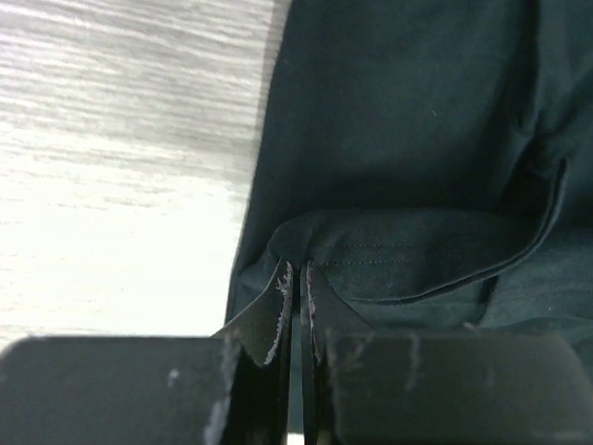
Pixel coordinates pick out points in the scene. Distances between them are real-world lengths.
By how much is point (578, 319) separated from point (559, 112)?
97 millimetres

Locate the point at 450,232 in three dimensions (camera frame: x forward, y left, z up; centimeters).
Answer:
(17.0, -6.5, -0.4)

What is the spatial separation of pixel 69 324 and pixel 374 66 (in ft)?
0.612

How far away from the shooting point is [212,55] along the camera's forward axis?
15.5 centimetres

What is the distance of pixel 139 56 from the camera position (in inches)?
5.97

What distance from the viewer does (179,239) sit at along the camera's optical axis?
0.192 metres

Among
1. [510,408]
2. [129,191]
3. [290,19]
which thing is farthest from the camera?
[129,191]

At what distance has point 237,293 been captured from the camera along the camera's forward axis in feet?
0.672

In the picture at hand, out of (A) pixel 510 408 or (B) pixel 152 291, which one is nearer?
(A) pixel 510 408

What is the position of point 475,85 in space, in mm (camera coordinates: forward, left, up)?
(165, -74, 56)

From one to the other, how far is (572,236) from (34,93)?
227mm

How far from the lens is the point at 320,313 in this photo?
0.092 metres

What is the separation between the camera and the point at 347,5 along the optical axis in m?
0.147

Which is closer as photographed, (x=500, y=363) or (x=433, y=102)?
(x=500, y=363)

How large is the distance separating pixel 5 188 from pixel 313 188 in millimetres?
125

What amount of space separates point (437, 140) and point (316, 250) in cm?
7.3

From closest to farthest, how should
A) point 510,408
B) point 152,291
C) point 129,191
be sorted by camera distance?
point 510,408 < point 129,191 < point 152,291

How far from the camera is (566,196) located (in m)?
0.193

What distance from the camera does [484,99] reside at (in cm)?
16.8

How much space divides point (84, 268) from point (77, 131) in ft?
0.213

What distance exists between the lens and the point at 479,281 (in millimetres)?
169

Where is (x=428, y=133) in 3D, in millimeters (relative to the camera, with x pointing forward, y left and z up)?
(172, -56, 37)
